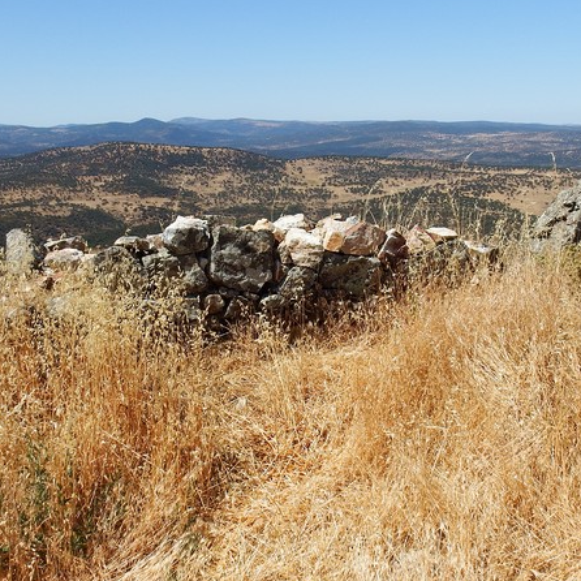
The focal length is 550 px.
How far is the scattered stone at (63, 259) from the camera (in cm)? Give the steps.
Opposite edges: (42, 263), (84, 254)
Real size ≈ 42.4 cm
Size in the image = √((84 - 42)² + (263 - 254)²) = 43 px
Depth = focal length × real size / size in the image = 550 × 42.4 / 43 = 542.3 cm
